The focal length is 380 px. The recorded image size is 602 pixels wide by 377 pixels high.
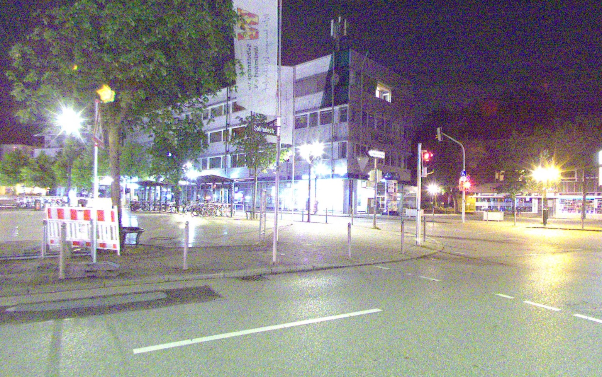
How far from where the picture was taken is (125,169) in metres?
36.8

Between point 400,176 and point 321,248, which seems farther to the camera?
point 400,176

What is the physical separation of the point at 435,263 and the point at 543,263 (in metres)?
2.73

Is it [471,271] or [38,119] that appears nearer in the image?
[471,271]

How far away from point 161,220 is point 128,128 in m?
8.95

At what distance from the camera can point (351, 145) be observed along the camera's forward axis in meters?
39.4

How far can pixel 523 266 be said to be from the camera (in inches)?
334

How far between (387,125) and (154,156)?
26.8 meters

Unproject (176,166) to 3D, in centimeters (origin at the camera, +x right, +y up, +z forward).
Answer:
(-984, 168, 3031)

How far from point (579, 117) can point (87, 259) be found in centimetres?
4897

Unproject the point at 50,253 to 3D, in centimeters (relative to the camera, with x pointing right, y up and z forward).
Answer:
(-534, -133, 821)

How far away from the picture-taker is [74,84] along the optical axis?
894cm

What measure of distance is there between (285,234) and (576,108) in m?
39.1

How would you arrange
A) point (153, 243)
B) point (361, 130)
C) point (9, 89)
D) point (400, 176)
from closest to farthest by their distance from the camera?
point (9, 89), point (153, 243), point (361, 130), point (400, 176)

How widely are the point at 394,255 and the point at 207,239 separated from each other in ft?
18.6

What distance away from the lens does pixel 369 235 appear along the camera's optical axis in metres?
14.7

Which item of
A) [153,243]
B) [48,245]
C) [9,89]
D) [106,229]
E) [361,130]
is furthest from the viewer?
[361,130]

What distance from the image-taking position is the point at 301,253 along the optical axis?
32.5 feet

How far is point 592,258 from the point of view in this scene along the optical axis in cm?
995

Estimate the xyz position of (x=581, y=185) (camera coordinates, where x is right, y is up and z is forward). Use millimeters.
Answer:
(30173, 285, 40250)

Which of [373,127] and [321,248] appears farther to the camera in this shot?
[373,127]

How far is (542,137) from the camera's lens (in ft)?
129

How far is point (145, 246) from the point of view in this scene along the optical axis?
985 centimetres
